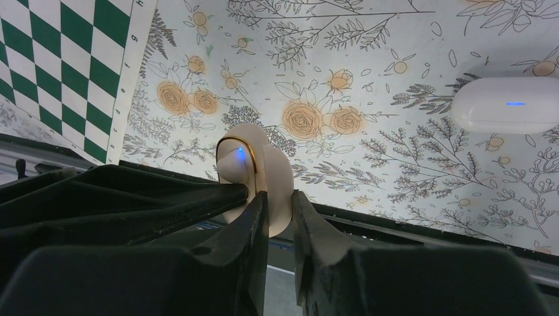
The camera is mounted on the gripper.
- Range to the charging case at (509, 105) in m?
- 0.186 m
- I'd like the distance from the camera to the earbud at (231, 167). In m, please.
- 0.144 m
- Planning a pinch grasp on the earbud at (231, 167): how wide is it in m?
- 0.014 m
